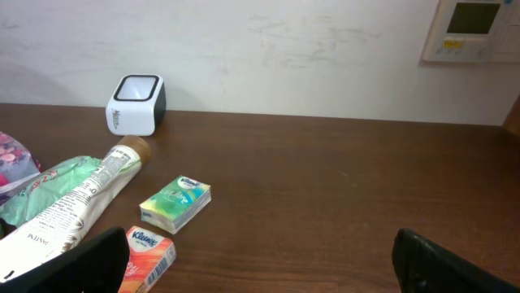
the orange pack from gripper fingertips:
21 centimeters.
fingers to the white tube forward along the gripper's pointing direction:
16 centimeters.
